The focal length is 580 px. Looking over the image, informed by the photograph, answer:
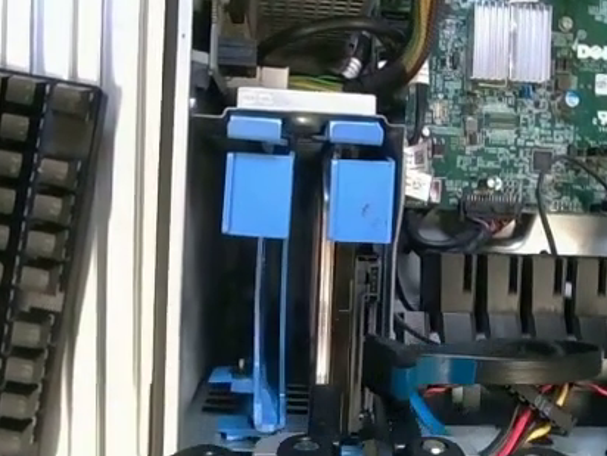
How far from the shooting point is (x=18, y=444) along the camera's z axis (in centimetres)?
31.0

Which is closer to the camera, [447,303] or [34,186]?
[447,303]

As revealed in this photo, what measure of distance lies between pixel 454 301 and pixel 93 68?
0.801 feet

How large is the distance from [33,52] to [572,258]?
0.315 meters

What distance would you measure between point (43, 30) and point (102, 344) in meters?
0.188

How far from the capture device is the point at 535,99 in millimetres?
328

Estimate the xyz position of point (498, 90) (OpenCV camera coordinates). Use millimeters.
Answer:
(111, -78, 326)

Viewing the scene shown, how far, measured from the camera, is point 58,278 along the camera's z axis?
320 millimetres

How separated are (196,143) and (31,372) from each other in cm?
19.3

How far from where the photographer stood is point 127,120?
13.42 inches

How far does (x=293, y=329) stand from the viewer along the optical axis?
0.759 feet

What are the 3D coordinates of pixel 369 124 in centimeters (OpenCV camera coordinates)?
(2.1, -3.3, 18.3)

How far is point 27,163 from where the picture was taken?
30.8 cm

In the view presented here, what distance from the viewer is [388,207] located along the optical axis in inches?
7.45

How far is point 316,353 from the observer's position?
0.199 m

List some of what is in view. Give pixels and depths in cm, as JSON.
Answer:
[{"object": "disk", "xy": [349, 309], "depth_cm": 19.5}]

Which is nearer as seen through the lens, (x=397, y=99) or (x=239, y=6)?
(x=239, y=6)

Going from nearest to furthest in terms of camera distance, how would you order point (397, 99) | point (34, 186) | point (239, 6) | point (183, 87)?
point (183, 87) → point (239, 6) → point (397, 99) → point (34, 186)
